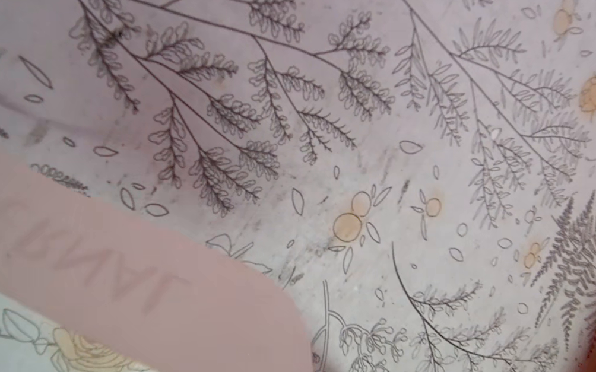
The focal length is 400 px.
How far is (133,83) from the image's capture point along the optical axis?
11.3 cm

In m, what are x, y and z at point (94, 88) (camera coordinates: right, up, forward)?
(-0.055, 0.025, 0.110)

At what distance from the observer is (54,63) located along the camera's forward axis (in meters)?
0.105

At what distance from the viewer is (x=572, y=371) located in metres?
0.252

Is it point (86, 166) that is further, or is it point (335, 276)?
point (335, 276)

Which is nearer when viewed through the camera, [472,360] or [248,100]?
[248,100]

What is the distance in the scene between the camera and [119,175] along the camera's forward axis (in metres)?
0.118

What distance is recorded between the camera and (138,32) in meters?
0.111

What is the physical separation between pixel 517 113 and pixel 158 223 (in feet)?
0.517

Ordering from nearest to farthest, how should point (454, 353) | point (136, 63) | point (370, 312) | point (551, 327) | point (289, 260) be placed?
point (136, 63)
point (289, 260)
point (370, 312)
point (454, 353)
point (551, 327)

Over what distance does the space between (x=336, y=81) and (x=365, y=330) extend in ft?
0.324

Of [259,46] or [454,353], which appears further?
[454,353]

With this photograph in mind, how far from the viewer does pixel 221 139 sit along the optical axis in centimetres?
12.7

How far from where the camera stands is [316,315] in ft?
0.518

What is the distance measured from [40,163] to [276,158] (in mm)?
67

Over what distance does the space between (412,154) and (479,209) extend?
5.0cm

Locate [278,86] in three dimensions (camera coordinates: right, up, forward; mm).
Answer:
(-6, 30, 130)

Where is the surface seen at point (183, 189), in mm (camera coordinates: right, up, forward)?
(-36, -1, 126)

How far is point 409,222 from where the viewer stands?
166mm

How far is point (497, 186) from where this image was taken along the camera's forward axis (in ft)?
0.597

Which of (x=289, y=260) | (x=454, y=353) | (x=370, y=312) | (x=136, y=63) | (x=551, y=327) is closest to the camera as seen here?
(x=136, y=63)

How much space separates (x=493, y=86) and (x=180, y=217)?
0.136 metres

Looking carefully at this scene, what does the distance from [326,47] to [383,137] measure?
0.039m
